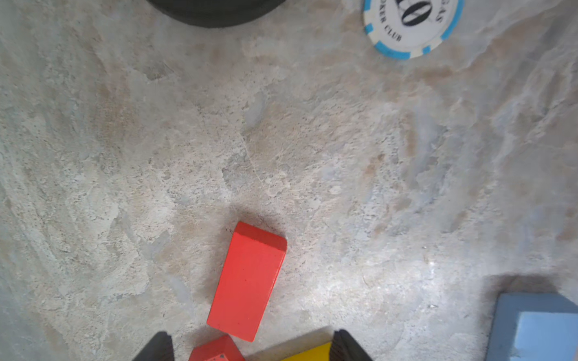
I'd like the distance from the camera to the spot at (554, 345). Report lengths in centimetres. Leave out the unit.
14.9

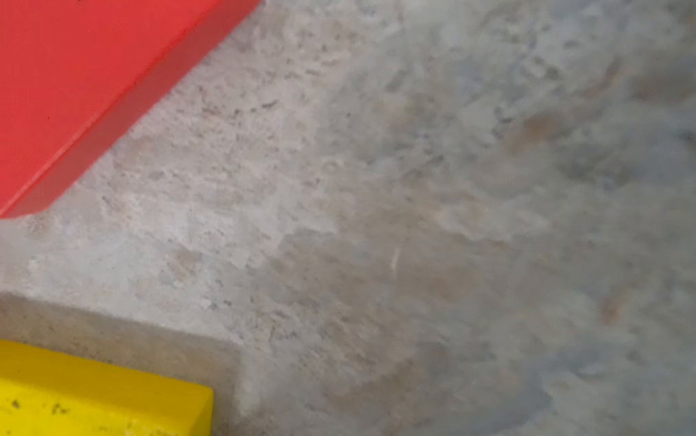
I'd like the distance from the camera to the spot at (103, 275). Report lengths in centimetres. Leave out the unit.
9.0

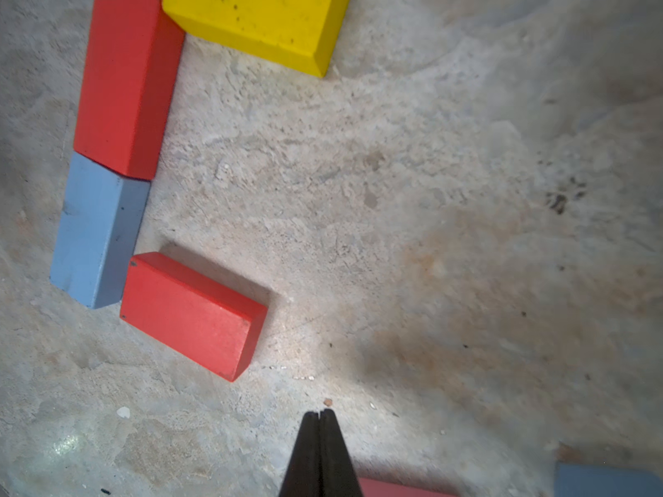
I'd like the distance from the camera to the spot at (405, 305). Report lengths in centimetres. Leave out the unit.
10.9

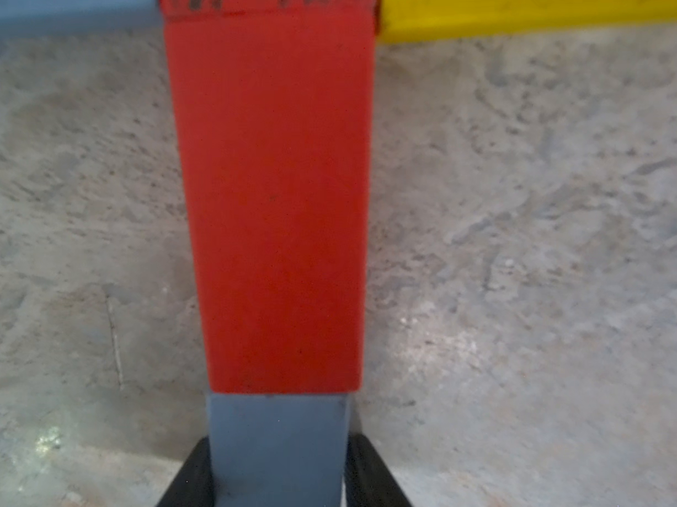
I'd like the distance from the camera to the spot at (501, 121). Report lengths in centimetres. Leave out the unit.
6.8

